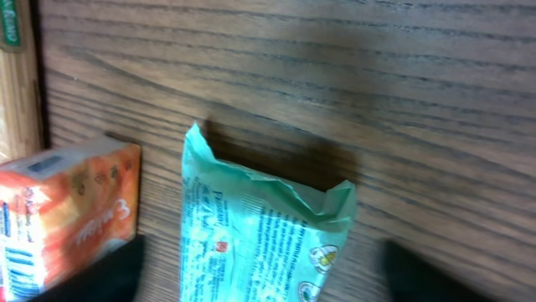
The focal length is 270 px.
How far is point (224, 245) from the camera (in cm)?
11.6
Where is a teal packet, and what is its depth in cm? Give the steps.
Position in the image: (266, 226)
Edges: (182, 212), (354, 215)
Span in pixels = sqrt((354 - 182)**2 + (215 - 212)**2) = 172 px
Physical span ~ 7.0 cm
Distance from the camera = focal length * physical span / span in pixels = 270 * 7.0 / 172 = 11.0 cm
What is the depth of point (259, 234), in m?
0.106
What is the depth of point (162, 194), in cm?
14.5
